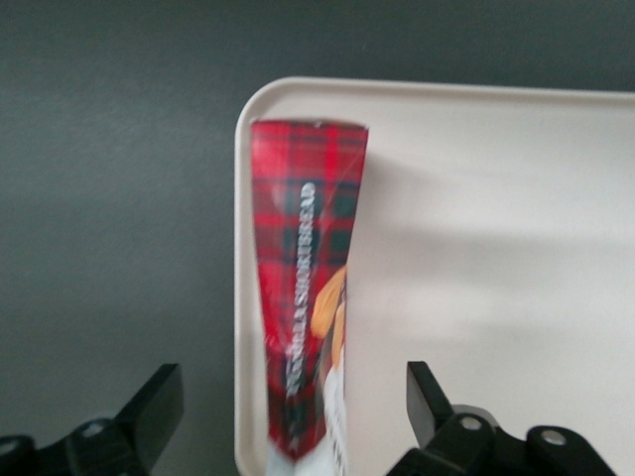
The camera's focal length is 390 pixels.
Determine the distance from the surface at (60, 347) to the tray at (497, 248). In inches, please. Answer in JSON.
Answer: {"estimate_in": 11.4}
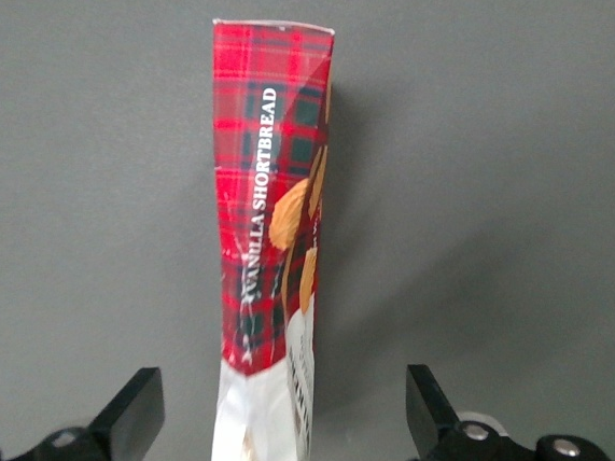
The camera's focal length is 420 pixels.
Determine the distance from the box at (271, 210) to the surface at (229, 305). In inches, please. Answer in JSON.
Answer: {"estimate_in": 1.5}
